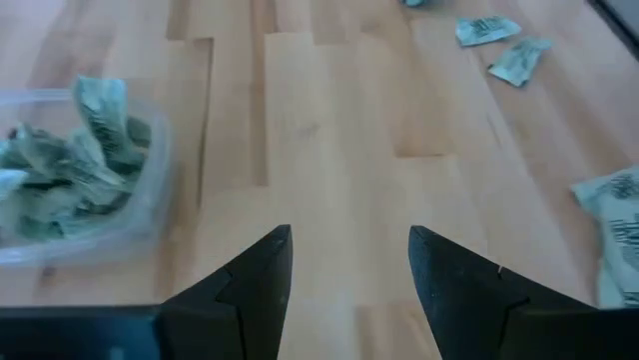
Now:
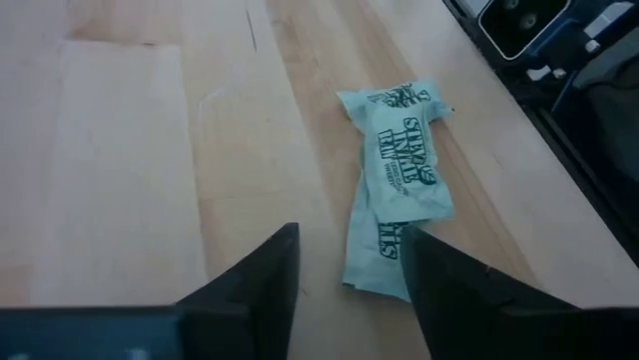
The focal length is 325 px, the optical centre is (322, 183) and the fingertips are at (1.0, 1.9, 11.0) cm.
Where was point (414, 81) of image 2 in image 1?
[630, 168]
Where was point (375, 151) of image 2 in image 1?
[610, 236]
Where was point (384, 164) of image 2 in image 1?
[619, 247]
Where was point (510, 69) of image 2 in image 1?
out of view
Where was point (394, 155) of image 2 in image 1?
[627, 240]
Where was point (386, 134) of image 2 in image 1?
[619, 223]
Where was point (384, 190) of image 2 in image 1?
[623, 267]
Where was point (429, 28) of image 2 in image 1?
out of view
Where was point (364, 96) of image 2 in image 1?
[594, 188]
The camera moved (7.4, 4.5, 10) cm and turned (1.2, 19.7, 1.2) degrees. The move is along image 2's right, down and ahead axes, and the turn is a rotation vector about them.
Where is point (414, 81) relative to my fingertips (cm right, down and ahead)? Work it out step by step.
In image 1: (630, 168)
Lens distortion: small
Without the rotation = (630, 168) rotated by (-1.2, -19.7, -1.2) degrees = (465, 173)
Parallax in y = 173 - 81 = 92 px
Pixels from centre = 173 - 183 = -10 px
Depth = (focal length * move down - pixels from centre * move ahead) / parallax = (325 * 4.5 - (-10) * 10) / 92 = (1462.5 - (-100)) / 92 = 1562.5 / 92 = 17.0 cm
Right of the camera = (x - centre x) * depth / focal length = (414 - 322) * 17.0 / 325 = 4.8 cm
Down from the camera = (y - centre y) * depth / focal length = (81 - 183) * 17.0 / 325 = -5.3 cm
From the fingertips = (right, down, depth) - fingertips = (4.8, -5.3, 17.0) - (1.0, 1.9, 11.0) = (3.8, -7.2, 6.0) cm
Between the fingers? no
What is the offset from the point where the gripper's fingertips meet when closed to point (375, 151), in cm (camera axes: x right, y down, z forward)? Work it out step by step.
In image 1: (610, 236)
Lens distortion: small
Without the rotation = (610, 236) rotated by (-1.2, -19.7, -1.2) degrees = (454, 228)
Parallax in x = 454 - 375 = 79 px
Pixels from centre = 454 - 322 = 132 px
Depth = (focal length * move right - pixels from centre * move ahead) / parallax = (325 * 7.4 - 132 * 10) / 79 = (2405 - 1320) / 79 = 1085 / 79 = 13.7 cm
Right of the camera = (x - centre x) * depth / focal length = (375 - 322) * 13.7 / 325 = 2.2 cm
Down from the camera = (y - centre y) * depth / focal length = (151 - 183) * 13.7 / 325 = -1.3 cm
From the fingertips = (right, down, depth) - fingertips = (2.2, -1.3, 13.7) - (1.0, 1.9, 11.0) = (1.2, -3.2, 2.7) cm
Between the fingers? no
